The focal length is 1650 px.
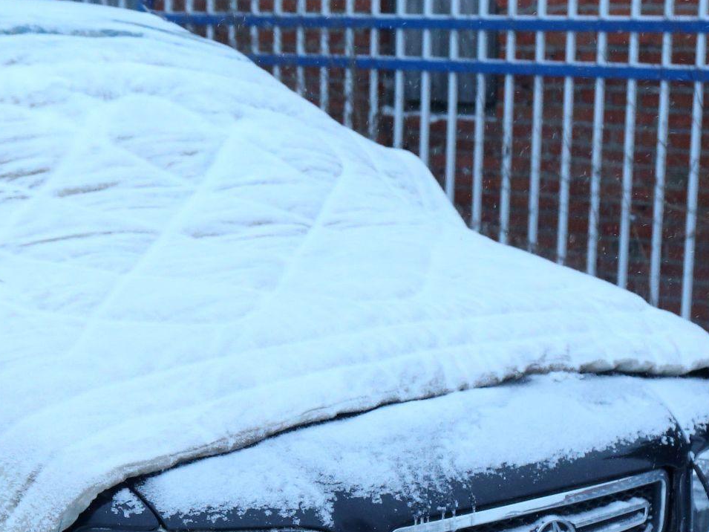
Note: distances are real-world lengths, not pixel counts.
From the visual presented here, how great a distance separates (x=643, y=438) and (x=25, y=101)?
1.72m

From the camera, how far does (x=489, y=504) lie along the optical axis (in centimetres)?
281

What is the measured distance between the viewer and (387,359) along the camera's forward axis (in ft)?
9.91

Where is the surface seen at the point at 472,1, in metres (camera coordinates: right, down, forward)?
(0.55, -1.25, 8.10)

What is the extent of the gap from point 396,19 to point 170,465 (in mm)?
4355

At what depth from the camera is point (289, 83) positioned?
771cm

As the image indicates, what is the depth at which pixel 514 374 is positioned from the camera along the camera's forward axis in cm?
311

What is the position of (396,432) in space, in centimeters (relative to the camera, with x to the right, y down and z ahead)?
(7, 29, 285)

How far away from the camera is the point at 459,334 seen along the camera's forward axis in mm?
3174

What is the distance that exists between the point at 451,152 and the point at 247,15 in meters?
1.24

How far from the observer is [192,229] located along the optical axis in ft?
11.8

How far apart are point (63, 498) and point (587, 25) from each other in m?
4.11

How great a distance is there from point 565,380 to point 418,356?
1.01ft

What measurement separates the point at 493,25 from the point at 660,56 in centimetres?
84

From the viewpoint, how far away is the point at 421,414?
2928mm

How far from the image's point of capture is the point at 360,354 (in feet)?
9.89

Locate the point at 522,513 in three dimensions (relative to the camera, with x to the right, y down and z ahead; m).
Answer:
(0.29, 0.42, 2.86)

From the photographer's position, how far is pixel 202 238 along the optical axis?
355 centimetres
